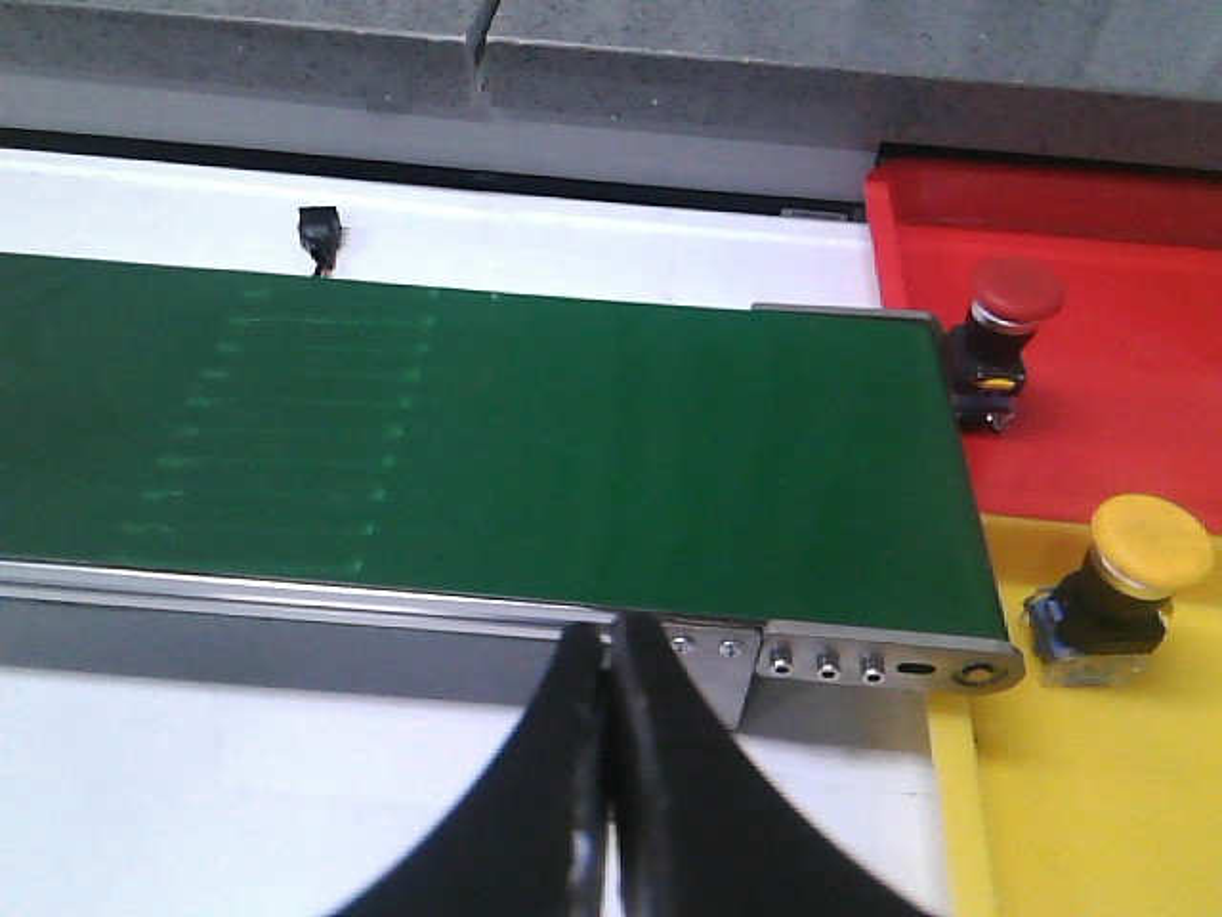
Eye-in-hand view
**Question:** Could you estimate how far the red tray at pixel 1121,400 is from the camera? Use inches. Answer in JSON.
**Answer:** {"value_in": 18.1}

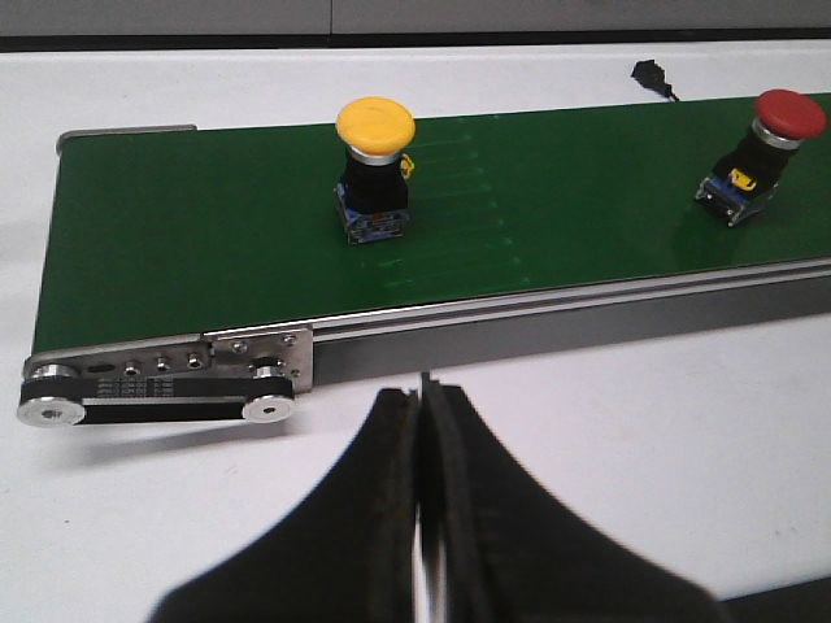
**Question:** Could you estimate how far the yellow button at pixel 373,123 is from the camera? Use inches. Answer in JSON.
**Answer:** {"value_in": 12.0}

